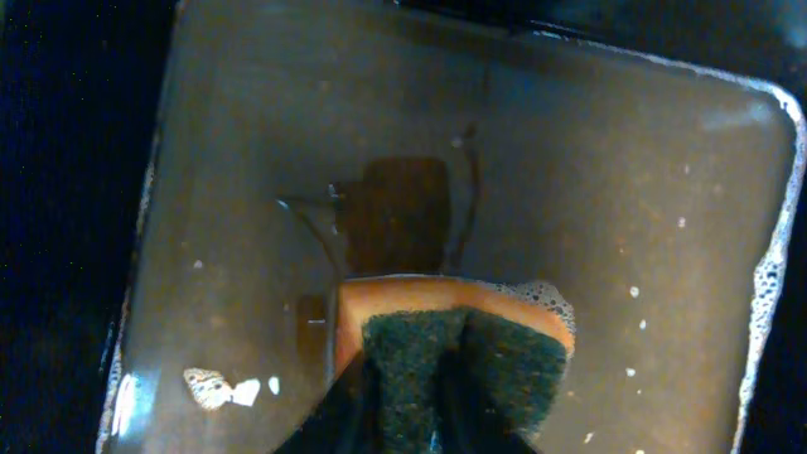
The straight-line distance between the gripper tips and the sponge is 1.9 centimeters.
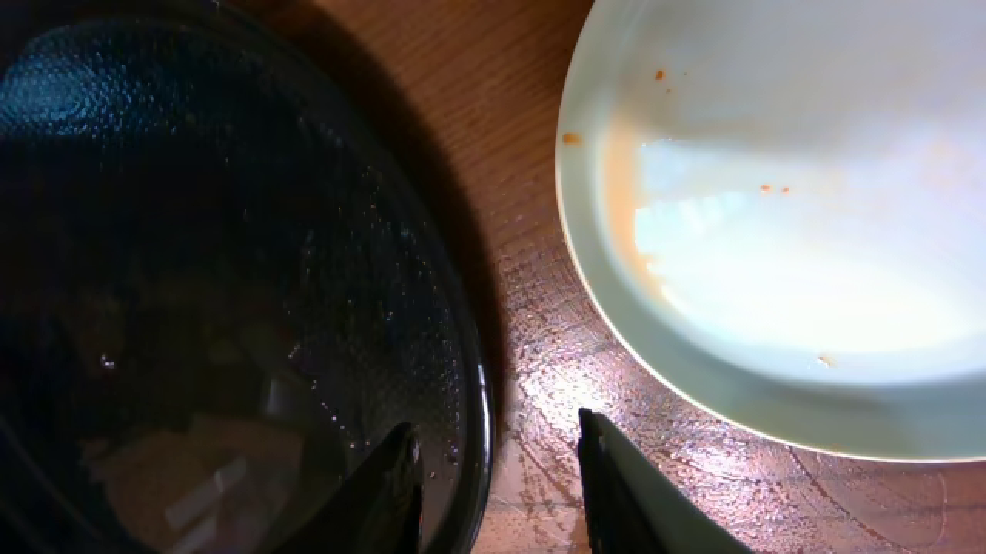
The straight-line distance between the gripper tips and the pale plate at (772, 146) is 13.6 centimeters.
